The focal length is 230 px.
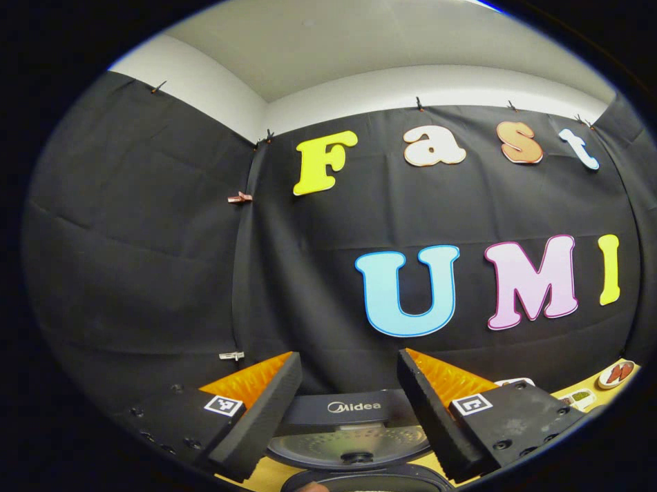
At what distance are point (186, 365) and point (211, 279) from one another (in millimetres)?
393

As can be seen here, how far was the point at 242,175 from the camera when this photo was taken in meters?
1.02

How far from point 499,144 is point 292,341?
1.20m

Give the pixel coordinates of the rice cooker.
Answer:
[349, 428]

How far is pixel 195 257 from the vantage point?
0.72 metres

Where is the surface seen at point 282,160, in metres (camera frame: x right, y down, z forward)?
(-0.253, -0.510, 1.069)

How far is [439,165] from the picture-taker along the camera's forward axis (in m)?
0.70

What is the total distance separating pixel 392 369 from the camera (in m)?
0.57

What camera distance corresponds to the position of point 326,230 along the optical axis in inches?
33.07

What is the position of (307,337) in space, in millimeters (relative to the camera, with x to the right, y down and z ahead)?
(-80, 369, 723)

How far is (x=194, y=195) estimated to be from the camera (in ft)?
2.48

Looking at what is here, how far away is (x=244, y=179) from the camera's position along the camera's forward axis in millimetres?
1032

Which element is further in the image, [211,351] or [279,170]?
[279,170]

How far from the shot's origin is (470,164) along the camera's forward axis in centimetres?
64.5

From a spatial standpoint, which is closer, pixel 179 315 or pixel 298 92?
pixel 179 315

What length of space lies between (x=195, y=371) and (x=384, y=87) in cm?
176.3

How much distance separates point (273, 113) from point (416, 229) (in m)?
1.43

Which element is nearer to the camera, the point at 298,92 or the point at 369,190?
the point at 369,190
